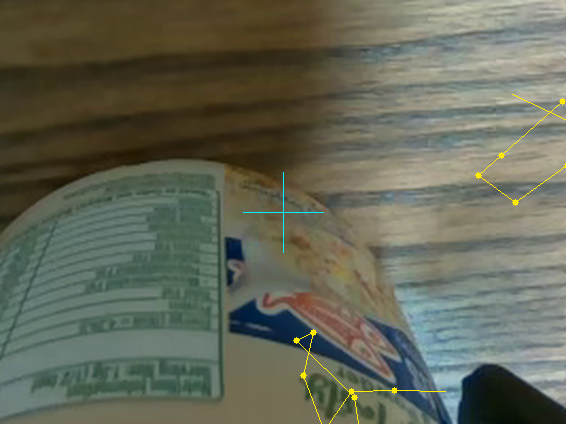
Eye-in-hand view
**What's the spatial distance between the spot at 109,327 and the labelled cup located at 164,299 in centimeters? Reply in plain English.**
Straight line: 0.6 cm.

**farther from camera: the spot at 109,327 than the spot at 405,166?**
No.

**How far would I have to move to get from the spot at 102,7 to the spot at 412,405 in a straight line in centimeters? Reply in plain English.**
Roughly 6.1 cm in a straight line.

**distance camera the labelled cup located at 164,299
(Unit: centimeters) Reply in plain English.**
It's about 6.9 cm away.

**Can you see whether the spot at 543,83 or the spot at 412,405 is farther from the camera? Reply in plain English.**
The farther one is the spot at 543,83.

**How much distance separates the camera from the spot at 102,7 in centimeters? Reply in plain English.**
I'd estimate 8.7 cm.

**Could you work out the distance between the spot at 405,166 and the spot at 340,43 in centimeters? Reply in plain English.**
I'd say 2.1 cm.

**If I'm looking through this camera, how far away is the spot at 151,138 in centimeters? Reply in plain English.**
Roughly 9.6 cm from the viewpoint.

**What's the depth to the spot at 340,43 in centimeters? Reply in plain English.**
Roughly 9.3 cm from the viewpoint.

